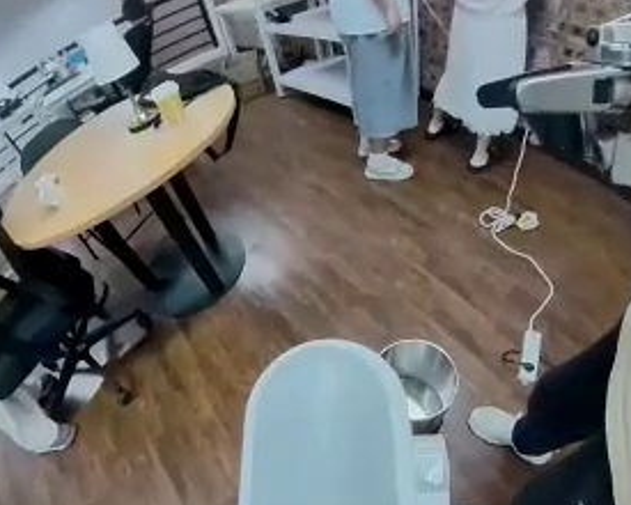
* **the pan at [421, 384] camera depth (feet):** 3
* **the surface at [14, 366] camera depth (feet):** 3
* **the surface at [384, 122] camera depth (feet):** 6
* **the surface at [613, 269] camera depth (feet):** 4
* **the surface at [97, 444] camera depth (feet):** 4
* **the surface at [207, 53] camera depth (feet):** 14
